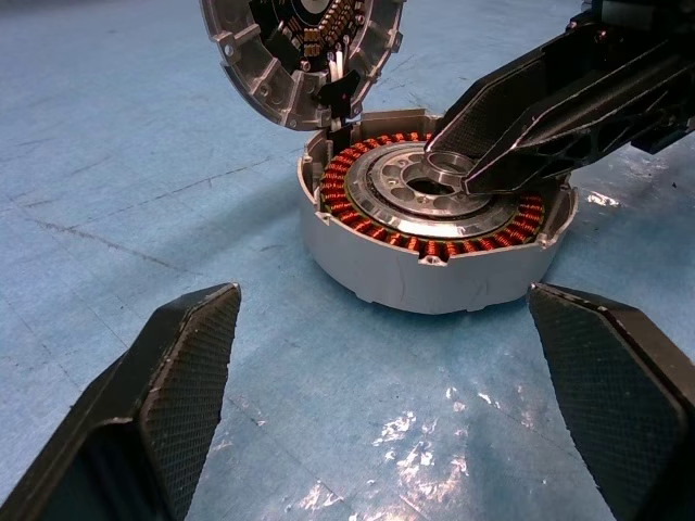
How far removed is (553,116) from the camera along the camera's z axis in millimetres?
124

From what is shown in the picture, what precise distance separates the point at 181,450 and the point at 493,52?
0.345m

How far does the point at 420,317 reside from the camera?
0.449 ft

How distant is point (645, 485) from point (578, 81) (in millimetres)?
112

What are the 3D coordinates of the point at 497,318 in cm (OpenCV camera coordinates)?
(4.8, 1.8, 13.7)

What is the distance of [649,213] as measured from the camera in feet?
0.594

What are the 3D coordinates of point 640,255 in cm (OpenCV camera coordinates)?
(11.1, -0.3, 16.1)

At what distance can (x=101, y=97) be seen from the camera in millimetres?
244

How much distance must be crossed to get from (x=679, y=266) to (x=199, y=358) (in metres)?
0.171

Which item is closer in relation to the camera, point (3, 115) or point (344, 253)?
point (344, 253)

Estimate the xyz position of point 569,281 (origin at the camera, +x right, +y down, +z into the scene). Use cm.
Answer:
(7.7, 0.7, 15.0)

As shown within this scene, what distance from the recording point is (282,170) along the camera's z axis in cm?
19.5

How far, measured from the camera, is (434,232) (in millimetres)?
131

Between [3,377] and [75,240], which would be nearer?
[3,377]

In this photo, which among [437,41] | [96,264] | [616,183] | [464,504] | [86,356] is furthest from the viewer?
[437,41]

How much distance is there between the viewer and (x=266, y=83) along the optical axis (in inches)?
4.89

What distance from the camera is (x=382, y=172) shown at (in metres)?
0.147

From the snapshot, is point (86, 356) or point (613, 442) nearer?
point (613, 442)

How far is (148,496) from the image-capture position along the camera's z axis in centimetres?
6.2

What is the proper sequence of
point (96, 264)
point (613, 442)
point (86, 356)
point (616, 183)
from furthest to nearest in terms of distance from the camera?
point (616, 183)
point (96, 264)
point (86, 356)
point (613, 442)

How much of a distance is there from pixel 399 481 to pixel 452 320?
5.3cm

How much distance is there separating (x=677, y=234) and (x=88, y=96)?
304 millimetres

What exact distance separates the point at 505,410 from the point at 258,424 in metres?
0.066
